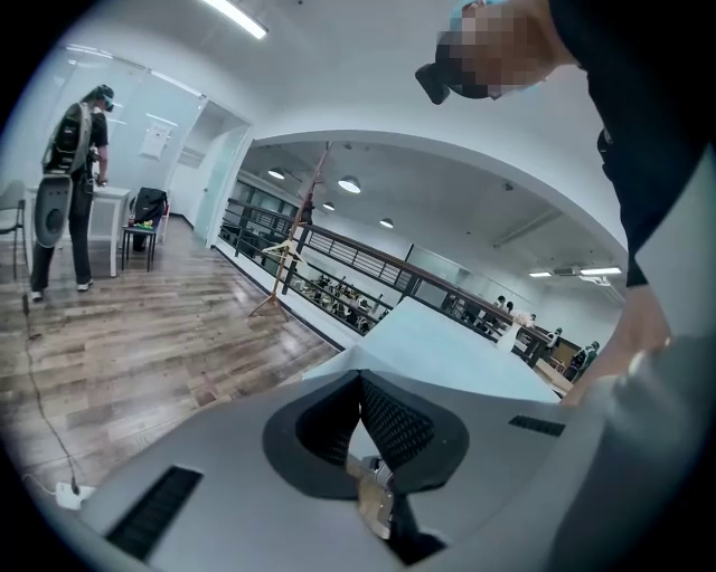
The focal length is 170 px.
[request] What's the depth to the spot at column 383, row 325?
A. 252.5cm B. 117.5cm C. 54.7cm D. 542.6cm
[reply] C
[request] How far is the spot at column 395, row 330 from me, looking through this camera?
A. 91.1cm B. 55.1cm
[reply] B
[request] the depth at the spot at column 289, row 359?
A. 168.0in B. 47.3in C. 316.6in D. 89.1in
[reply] B
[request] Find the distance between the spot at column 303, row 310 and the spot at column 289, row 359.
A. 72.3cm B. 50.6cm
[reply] A
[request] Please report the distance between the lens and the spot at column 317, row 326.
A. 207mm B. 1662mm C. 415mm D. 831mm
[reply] B
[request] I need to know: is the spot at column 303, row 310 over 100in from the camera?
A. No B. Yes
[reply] A
